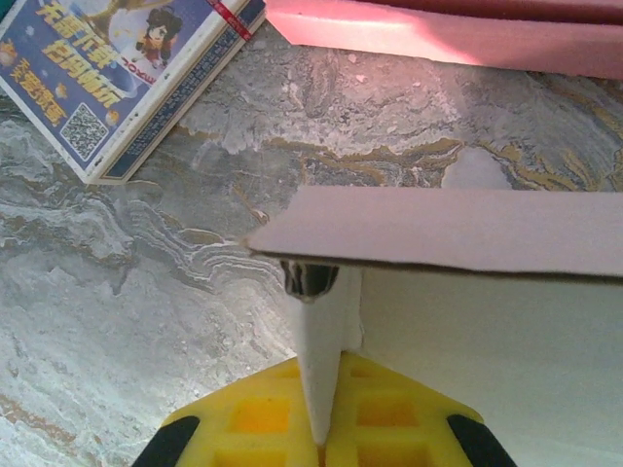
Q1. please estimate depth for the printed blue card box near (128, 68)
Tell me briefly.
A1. Somewhere near 11.7 cm.

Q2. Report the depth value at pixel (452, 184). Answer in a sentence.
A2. It's about 11.8 cm away.

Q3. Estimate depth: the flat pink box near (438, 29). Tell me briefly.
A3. Roughly 9.0 cm from the viewpoint.

